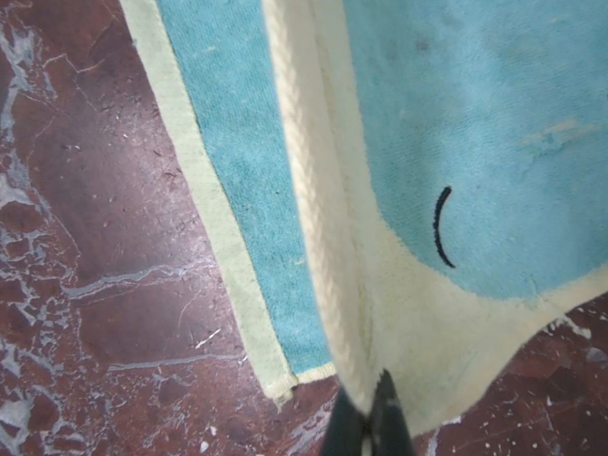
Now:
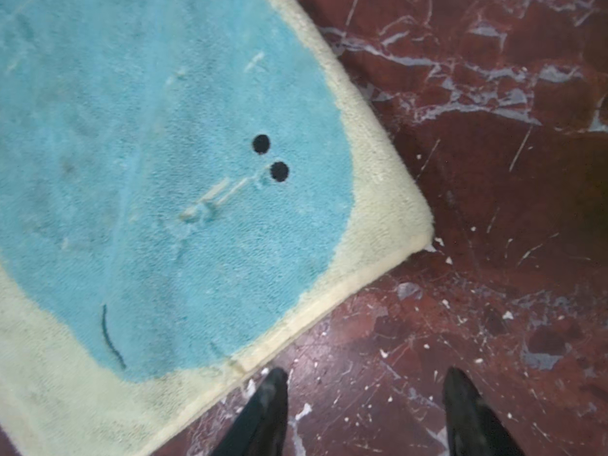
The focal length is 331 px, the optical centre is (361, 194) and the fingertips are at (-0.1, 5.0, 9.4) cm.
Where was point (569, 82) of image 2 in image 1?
out of view
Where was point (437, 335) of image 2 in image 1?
[602, 407]
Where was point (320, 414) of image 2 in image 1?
[466, 429]
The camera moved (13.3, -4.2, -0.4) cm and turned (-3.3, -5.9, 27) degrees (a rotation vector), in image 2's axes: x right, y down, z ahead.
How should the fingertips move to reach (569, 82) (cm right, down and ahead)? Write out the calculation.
Same point in image 1: out of view, so can't triangulate
Depth by eye: about 14.7 cm
Right of the camera: about 9.3 cm
Down from the camera: about -4.7 cm
Offset = (right, down, depth) - fingertips = (9.3, -4.7, 14.7) - (-0.1, 5.0, 9.4) = (9.4, -9.7, 5.3) cm
Would the fingertips close on that exact spot? no
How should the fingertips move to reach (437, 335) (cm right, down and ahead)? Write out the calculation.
Same point in image 1: (602, 407)
Lens distortion: small
Without the rotation = (602, 407) rotated by (3.3, 5.9, -27) degrees = (725, 253)
Parallax in x = 725 - 437 = 288 px
Pixels from centre = 725 - 361 = 364 px
Depth = (focal length * move right - pixels from centre * move ahead) / parallax = (331 * 13.3 - 364 * (-0.4)) / 288 = (4402.3 - (-145.6)) / 288 = 4547.9 / 288 = 15.8 cm
Right of the camera: about 3.6 cm
Down from the camera: about 6.3 cm
Offset = (right, down, depth) - fingertips = (3.6, 6.3, 15.8) - (-0.1, 5.0, 9.4) = (3.7, 1.3, 6.4) cm
Would the fingertips close on that exact spot? no
